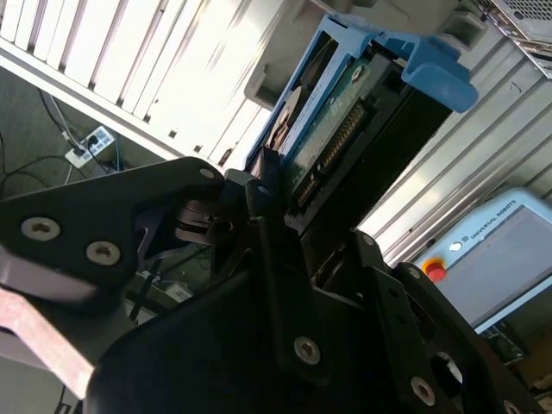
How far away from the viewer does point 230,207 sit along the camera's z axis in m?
0.114

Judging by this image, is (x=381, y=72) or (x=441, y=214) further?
(x=441, y=214)

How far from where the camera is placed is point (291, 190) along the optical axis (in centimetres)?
13.3

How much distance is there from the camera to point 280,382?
60 millimetres

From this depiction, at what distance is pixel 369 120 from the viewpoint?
0.349 ft

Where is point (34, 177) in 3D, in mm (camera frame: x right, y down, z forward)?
(-1045, -123, 1477)

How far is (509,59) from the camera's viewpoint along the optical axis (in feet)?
1.387

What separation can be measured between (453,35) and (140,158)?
4.232ft

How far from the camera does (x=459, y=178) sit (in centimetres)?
51.3

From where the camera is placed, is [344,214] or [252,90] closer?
[344,214]

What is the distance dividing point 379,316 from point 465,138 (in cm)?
47.9

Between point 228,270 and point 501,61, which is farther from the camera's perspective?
point 501,61

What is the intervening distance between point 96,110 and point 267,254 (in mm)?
479

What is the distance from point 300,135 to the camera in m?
0.150

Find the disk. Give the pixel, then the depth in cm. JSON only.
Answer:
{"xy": [344, 116], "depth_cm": 11.4}

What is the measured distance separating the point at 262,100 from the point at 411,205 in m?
0.290

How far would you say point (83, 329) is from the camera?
2.49 inches

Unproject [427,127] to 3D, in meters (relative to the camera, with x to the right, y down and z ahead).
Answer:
(0.046, -0.024, 0.102)
